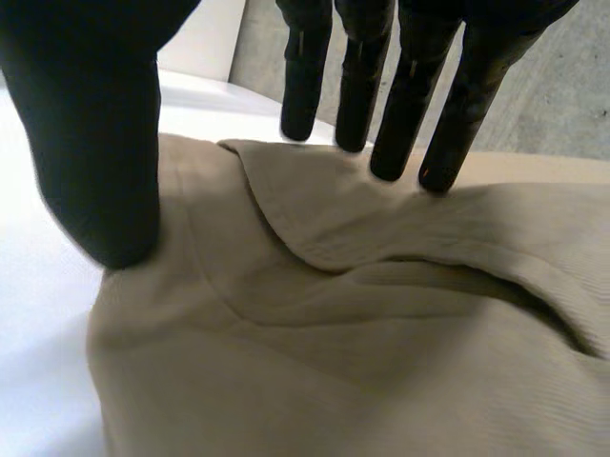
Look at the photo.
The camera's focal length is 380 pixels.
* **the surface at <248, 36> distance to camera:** 0.80 metres
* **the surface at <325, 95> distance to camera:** 0.71 metres
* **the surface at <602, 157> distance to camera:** 0.48 metres
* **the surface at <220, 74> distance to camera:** 0.82 metres
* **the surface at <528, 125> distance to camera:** 0.52 metres
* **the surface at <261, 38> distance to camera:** 0.78 metres
